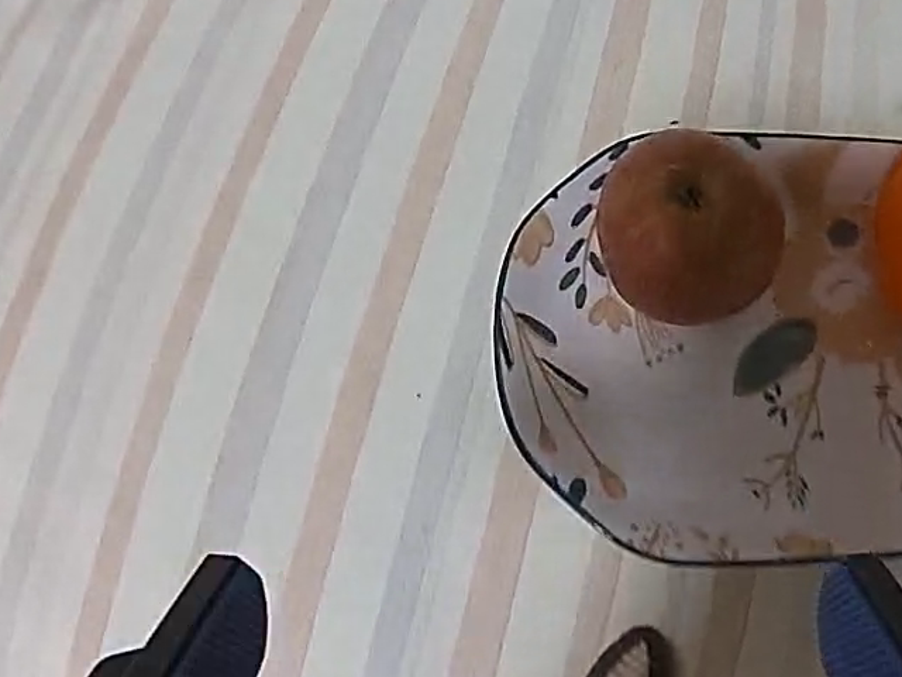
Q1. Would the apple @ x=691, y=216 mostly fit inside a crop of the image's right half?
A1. yes

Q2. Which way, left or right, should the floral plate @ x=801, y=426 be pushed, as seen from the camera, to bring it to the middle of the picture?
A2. left

